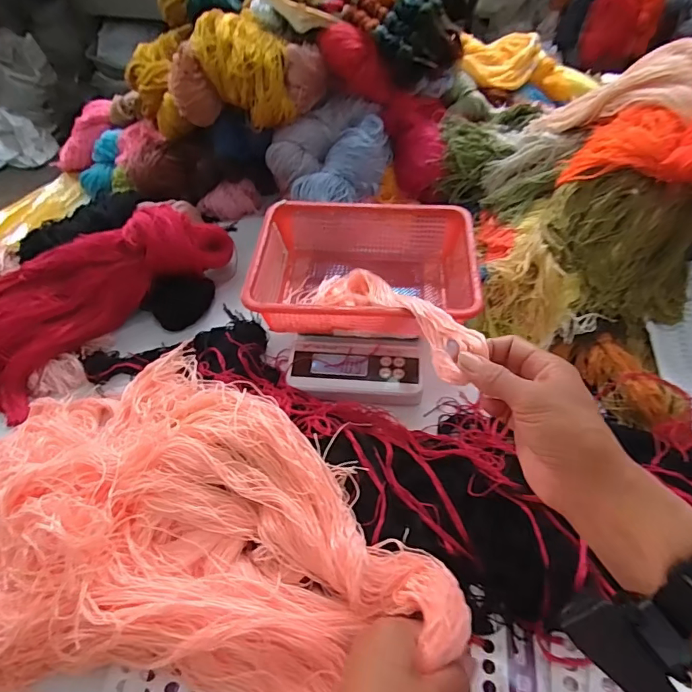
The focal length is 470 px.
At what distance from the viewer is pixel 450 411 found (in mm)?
507

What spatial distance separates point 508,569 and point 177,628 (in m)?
0.261

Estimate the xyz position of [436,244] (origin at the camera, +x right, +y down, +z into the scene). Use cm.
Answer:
(11.9, -13.2, 61.2)

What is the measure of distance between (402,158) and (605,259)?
12.63 inches

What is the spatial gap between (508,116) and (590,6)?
169.3cm

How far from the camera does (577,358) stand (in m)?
0.533

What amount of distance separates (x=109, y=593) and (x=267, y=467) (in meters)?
0.149

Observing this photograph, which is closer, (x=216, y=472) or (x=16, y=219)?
(x=216, y=472)

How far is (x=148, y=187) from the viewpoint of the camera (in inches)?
28.89

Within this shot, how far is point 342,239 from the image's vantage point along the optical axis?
654 millimetres

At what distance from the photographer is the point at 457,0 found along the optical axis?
1925mm

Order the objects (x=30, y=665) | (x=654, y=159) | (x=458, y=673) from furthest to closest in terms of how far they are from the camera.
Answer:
(x=654, y=159) > (x=30, y=665) > (x=458, y=673)

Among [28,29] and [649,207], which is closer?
[649,207]

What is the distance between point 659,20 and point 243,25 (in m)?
1.986

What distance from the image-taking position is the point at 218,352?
1.696 ft

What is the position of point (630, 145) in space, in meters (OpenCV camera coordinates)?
(0.324, -0.228, 0.531)

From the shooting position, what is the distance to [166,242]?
57.0cm

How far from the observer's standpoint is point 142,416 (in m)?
0.459

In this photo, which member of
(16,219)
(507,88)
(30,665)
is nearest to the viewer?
(30,665)

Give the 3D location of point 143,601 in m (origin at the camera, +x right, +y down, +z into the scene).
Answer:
(-0.149, 0.189, 0.342)

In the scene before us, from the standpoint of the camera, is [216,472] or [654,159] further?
[654,159]

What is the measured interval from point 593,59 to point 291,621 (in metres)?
2.383

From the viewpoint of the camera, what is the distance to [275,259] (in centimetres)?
57.4
